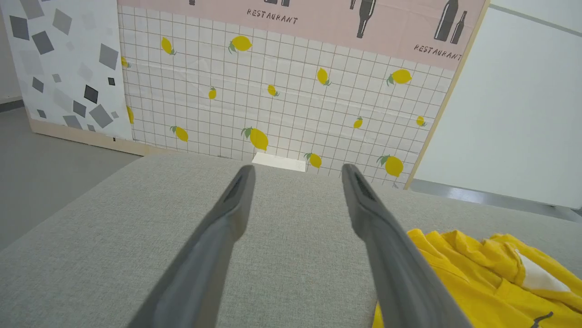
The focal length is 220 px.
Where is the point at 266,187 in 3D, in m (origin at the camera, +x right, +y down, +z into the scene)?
(-0.038, 0.053, 0.376)

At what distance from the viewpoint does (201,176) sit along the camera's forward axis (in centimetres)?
38.6

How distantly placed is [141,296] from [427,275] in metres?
0.239

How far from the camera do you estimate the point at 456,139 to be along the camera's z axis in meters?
1.071

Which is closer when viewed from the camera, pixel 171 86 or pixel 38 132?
pixel 171 86

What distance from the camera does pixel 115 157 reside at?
102.9cm

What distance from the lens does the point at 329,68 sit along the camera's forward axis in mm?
815

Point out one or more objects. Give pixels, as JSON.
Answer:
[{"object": "pink band", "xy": [318, 18]}]

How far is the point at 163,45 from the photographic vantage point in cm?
82.5

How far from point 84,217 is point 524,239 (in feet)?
2.171

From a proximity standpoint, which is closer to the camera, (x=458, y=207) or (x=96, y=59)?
(x=458, y=207)

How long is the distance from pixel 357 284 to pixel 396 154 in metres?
0.803

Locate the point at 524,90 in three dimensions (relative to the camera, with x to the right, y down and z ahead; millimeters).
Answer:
(1058, -290, 950)

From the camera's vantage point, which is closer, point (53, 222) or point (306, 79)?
point (53, 222)

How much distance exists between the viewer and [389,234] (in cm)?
7.9

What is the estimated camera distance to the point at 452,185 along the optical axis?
117.9cm

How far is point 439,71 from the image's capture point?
2.578 feet

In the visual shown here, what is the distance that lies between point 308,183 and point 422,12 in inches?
28.64
